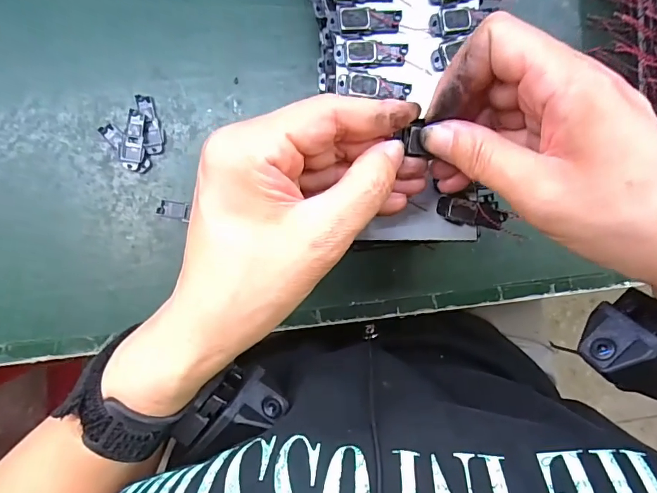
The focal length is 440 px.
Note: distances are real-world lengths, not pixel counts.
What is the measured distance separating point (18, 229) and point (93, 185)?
5.9 centimetres

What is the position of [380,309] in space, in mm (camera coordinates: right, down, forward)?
(39, 46, 321)

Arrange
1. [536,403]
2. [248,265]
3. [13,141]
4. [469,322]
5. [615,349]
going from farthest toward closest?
[469,322], [13,141], [536,403], [615,349], [248,265]

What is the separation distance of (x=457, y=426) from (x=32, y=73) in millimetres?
347

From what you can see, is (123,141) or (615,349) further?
(123,141)

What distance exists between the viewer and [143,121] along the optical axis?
31.3cm

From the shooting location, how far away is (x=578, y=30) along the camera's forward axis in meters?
0.320

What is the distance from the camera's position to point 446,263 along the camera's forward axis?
0.322m

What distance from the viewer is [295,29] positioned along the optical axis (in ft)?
1.052

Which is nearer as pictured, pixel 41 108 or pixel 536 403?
pixel 536 403

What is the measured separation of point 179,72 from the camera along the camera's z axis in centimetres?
31.8

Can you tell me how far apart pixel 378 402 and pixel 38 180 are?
27.0cm

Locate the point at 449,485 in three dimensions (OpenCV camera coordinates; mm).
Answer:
(50, 99, 180)

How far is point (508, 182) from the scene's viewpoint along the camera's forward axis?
0.575 ft

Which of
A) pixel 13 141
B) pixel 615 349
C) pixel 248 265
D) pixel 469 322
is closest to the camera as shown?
pixel 248 265

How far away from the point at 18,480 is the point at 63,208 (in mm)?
166

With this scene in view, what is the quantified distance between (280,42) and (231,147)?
0.189m

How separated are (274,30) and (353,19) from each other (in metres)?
0.101

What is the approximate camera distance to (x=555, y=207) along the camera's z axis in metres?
0.163

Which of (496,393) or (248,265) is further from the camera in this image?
(496,393)

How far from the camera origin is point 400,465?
7.46 inches

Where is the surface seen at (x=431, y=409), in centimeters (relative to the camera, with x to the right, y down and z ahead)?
(5.3, 8.3, 22.4)

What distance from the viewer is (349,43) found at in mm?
241
